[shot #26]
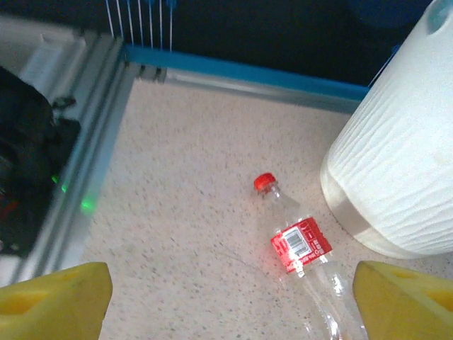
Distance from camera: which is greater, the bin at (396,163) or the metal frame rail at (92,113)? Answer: That would be the metal frame rail.
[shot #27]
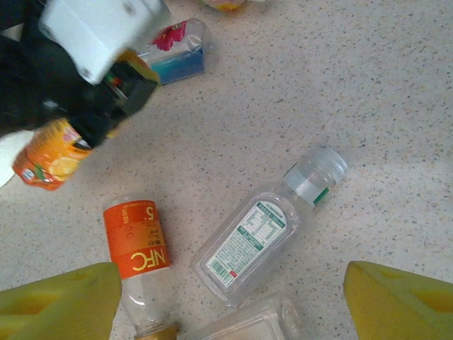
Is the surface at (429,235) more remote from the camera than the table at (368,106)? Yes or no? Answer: no
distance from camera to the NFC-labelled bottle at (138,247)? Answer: I'd say 27.8cm.
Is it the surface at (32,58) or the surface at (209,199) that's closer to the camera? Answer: Looks like the surface at (32,58).
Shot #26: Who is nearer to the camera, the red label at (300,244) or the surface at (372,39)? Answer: Closer: the red label at (300,244)
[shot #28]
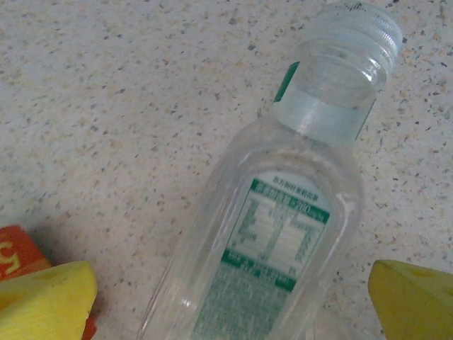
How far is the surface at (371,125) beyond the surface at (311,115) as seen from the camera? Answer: That's about 3.7cm.
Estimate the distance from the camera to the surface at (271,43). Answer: Looks like 14.8cm.
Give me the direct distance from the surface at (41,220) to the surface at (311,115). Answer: Roughly 17.3cm.
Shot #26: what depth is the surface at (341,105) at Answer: Roughly 57.0cm from the viewpoint.
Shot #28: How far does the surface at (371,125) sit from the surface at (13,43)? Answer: My estimate is 21.5cm.
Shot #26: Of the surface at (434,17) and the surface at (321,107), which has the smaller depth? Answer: That's the surface at (434,17).
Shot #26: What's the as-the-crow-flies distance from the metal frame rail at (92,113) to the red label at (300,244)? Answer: approx 35.9cm
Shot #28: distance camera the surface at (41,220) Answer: 17.4cm from the camera.
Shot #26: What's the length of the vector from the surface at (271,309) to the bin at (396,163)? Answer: About 21.8cm apart.
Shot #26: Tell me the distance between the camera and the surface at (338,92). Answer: It's about 58.9cm away.
